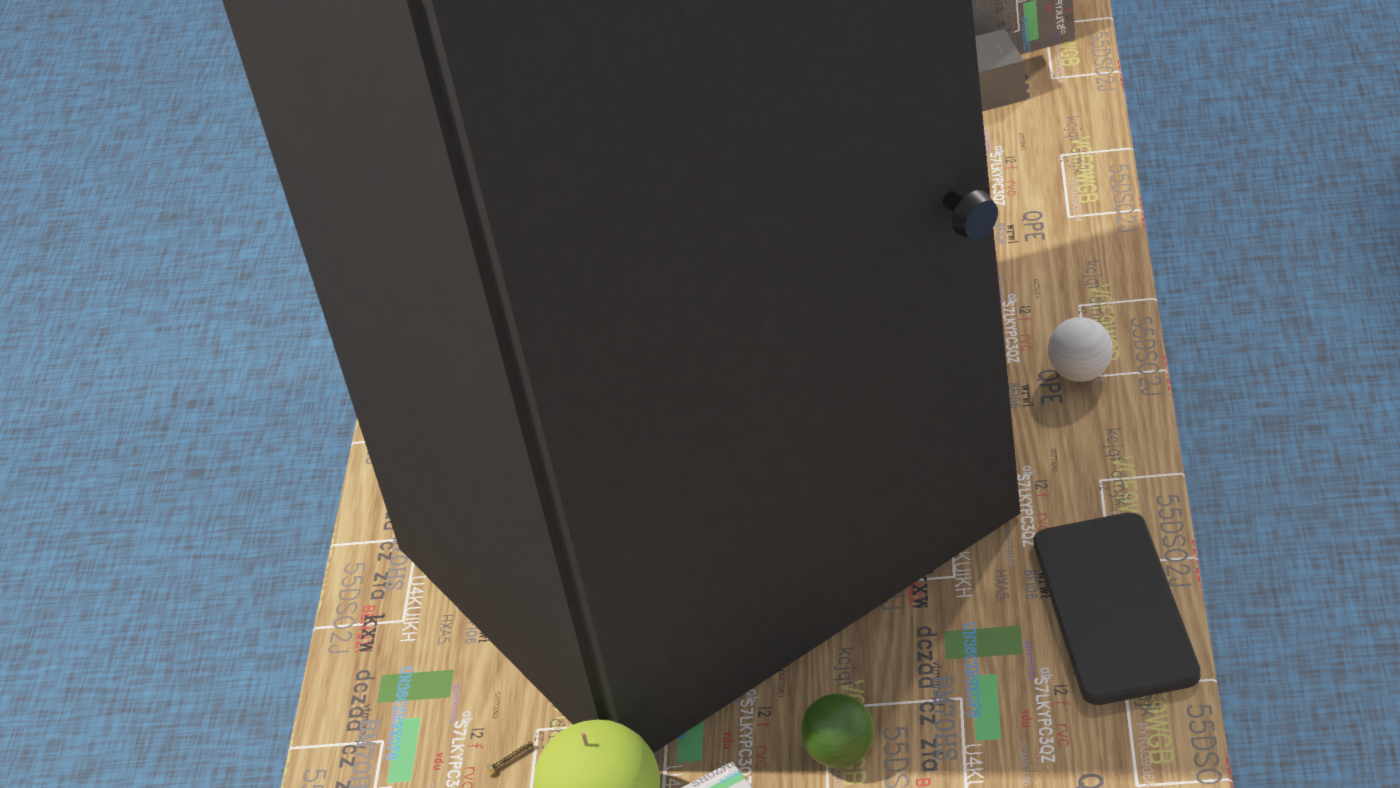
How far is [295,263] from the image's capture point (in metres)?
3.24

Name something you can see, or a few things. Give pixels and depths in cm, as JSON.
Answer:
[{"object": "ball", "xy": [837, 730], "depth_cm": 144.7}]

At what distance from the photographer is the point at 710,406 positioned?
54.57 inches

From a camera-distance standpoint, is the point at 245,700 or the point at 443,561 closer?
the point at 443,561

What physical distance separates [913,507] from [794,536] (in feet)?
0.30

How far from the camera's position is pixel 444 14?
1155mm

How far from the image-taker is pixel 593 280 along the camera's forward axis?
4.229ft

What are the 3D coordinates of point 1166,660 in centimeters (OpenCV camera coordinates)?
(27.4, 15.6, 148.8)

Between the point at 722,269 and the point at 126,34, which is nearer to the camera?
the point at 722,269

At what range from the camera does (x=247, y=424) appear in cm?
301.0

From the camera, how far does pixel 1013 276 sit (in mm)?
1787

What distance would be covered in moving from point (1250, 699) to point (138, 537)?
1256 millimetres

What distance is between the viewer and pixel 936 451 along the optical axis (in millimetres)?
1523

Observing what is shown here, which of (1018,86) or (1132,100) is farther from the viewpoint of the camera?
(1132,100)

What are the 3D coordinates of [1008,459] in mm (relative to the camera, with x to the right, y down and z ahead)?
(191, 41, 1570)

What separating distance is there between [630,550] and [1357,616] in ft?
4.34

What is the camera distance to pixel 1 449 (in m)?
3.04

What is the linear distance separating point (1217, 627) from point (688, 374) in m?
1.31
